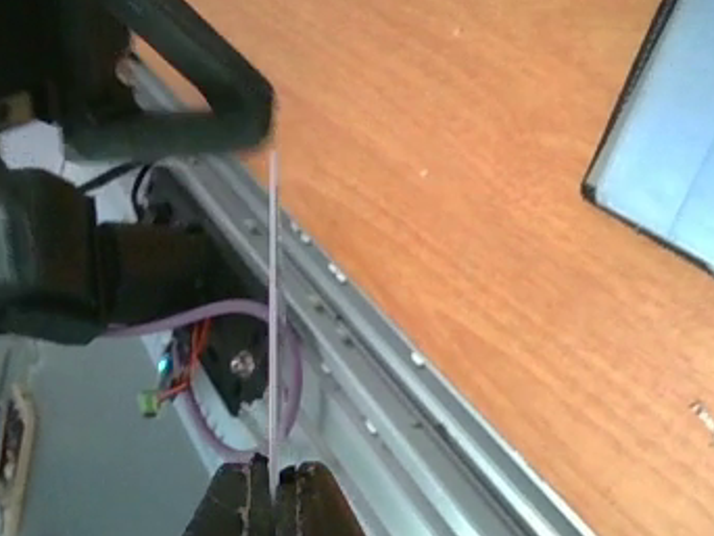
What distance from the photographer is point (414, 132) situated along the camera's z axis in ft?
1.20

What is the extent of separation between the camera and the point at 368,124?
0.39 m

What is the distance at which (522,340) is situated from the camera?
31.4 cm

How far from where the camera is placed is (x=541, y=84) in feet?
1.02

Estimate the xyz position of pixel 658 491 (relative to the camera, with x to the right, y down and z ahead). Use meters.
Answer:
(0.092, 0.069, 0.269)

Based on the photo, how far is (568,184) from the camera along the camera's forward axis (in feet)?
0.98

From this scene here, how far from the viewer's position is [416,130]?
36.4 centimetres

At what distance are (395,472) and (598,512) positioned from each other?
4.11 inches

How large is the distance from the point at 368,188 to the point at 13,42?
0.711 feet

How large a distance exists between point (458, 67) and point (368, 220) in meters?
0.09

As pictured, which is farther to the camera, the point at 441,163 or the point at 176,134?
the point at 441,163

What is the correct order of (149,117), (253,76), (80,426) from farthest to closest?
(80,426) → (149,117) → (253,76)

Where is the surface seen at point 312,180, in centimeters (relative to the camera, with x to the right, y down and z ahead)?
(-2.4, -4.6, 42.9)

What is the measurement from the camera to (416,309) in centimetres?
36.1

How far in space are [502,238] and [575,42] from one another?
3.04 inches

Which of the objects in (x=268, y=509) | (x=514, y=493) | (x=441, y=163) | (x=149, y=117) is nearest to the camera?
(x=268, y=509)

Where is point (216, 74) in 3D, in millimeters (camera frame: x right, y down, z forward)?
(-30, -42, 173)

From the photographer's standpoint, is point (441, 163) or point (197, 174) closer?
point (441, 163)

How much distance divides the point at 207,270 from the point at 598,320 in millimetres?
264

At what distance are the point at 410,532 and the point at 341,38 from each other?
236 mm

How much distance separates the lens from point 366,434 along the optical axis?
1.267 feet

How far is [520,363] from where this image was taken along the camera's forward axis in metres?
0.32

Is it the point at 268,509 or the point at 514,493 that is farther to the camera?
the point at 514,493
